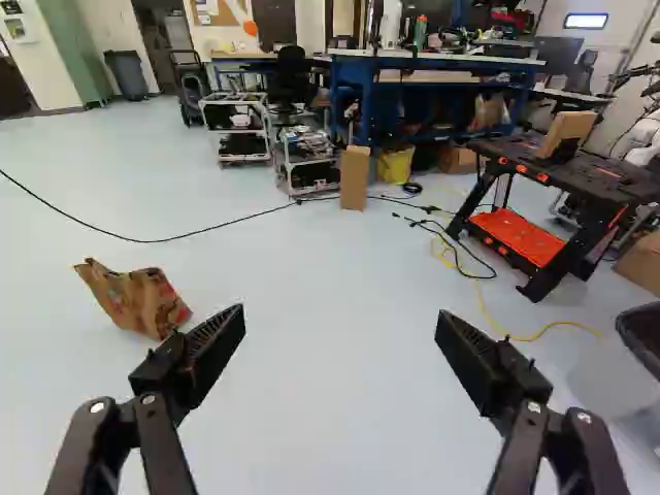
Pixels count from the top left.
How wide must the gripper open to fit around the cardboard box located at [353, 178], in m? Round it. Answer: 0.2 metres
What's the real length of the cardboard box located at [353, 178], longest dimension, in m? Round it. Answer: 0.5 metres
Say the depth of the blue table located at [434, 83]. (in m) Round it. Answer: 2.0 metres
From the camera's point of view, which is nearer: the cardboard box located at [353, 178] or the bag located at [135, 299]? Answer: the bag
